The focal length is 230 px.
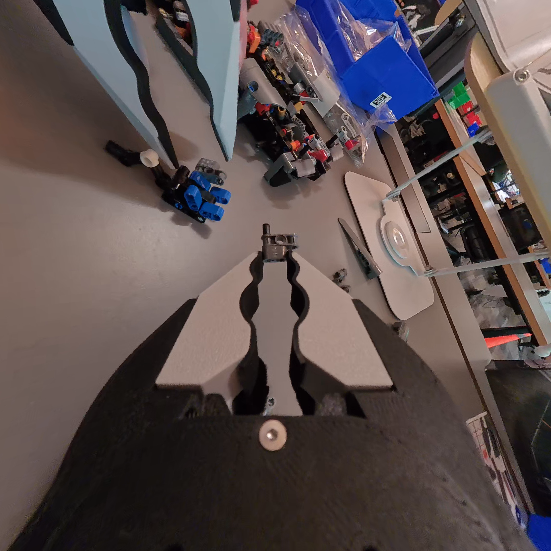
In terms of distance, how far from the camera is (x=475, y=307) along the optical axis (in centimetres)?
339.1

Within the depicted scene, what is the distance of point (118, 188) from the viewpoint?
14.3 centimetres

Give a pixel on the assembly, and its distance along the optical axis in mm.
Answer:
(198, 195), 154 mm

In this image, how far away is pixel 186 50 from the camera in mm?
198

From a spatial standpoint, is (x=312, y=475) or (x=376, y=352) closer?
(x=312, y=475)

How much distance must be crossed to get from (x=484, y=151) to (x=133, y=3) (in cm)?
381.4

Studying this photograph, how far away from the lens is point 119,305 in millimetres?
125

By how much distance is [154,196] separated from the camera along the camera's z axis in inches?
6.11

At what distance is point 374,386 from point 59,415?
129 mm

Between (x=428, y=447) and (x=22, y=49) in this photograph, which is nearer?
(x=428, y=447)

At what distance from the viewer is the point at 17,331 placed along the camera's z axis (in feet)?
0.327

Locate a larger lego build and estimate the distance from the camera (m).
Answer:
(286, 134), 0.233 m

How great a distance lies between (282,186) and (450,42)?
2.401ft

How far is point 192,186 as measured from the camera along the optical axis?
151mm

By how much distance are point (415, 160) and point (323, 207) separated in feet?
14.089

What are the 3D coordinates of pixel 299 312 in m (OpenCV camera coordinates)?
(0.011, 0.017, 0.107)

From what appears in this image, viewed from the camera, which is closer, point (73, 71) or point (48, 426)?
point (48, 426)

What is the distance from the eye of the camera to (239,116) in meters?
0.208

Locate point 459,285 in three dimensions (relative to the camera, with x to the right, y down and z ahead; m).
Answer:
(0.416, 0.022, 0.524)
